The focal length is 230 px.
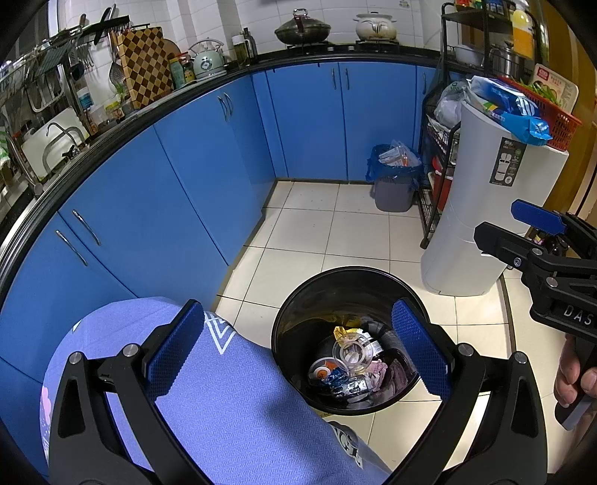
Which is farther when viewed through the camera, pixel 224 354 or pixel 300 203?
pixel 300 203

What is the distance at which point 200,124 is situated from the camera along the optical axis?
689mm

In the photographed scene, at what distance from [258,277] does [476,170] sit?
91.4 cm

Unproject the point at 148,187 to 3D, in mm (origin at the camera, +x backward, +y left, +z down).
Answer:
(-538, 420, -149)

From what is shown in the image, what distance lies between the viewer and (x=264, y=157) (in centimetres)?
124.2

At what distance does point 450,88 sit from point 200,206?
109.5 centimetres

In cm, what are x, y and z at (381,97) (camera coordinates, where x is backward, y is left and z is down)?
(-89.9, -40.4, -68.6)

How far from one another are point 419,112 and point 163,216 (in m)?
1.189

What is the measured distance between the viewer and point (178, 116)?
1.914ft

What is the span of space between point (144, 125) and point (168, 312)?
527mm

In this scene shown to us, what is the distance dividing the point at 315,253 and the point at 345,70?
0.884 m

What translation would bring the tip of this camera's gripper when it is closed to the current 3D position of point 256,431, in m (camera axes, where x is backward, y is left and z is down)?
(-0.026, 0.038, 0.144)

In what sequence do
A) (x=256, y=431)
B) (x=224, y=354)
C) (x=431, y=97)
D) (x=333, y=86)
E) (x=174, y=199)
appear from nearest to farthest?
(x=256, y=431)
(x=224, y=354)
(x=174, y=199)
(x=431, y=97)
(x=333, y=86)

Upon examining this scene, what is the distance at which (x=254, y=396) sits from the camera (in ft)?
0.598

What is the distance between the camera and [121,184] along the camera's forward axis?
1.464 ft

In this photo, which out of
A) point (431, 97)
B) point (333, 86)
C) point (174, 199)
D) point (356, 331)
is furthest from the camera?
point (333, 86)

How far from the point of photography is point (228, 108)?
810mm

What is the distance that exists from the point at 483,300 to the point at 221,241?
1.156 metres

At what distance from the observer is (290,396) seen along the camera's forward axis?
179mm

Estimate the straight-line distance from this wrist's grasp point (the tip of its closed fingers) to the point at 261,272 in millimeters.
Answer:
904

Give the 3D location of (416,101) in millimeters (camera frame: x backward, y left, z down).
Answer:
(-856, -574, -671)

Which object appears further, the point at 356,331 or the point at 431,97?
the point at 431,97

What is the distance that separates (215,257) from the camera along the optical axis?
90.2 cm

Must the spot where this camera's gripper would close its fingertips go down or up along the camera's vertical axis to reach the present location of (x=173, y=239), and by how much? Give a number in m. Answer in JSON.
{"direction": "up", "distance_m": 0.037}

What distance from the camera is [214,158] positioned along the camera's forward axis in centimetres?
80.4

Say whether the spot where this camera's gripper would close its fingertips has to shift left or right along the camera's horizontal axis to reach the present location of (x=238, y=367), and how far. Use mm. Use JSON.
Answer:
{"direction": "left", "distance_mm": 60}
